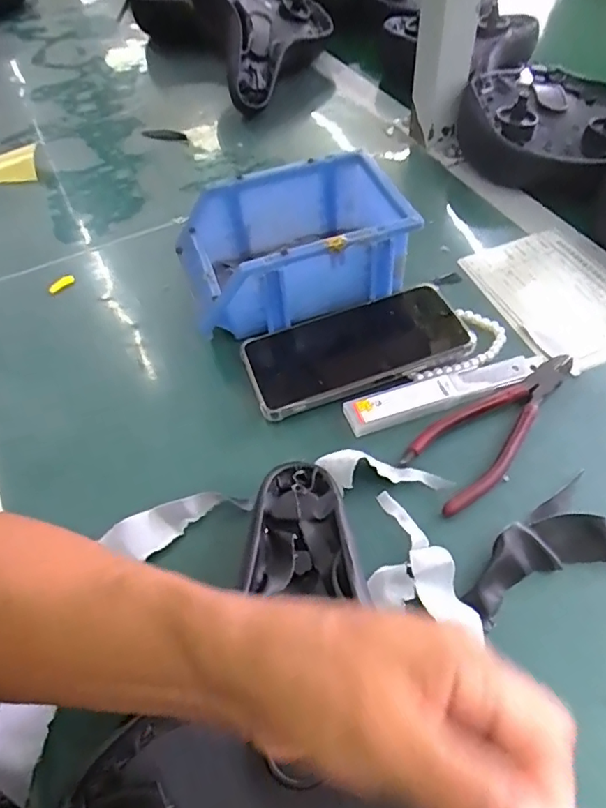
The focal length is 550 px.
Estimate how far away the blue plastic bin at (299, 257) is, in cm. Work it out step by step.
Opposite edges: (189, 287), (420, 215)
Actual size across the view ≈ 19.9 cm
Apparent size = √((420 - 189)² + (287 - 215)²) = 242 px
Depth = focal length · actual size / apparent size = 550 · 19.9 / 242 = 45.2 cm
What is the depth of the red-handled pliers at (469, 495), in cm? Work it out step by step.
Opposite edges: (571, 357), (443, 516)
Actual size across the view ≈ 13.9 cm
Apparent size = √((571 - 443)² + (516 - 357)²) = 204 px
Depth = focal length · actual size / apparent size = 550 · 13.9 / 204 = 37.5 cm
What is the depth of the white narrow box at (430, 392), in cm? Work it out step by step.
Opposite edges: (346, 419), (542, 361)
Actual size across the view ≈ 14.6 cm
Apparent size = √((542 - 346)² + (419 - 361)²) = 204 px
Depth = focal length · actual size / apparent size = 550 · 14.6 / 204 = 39.4 cm
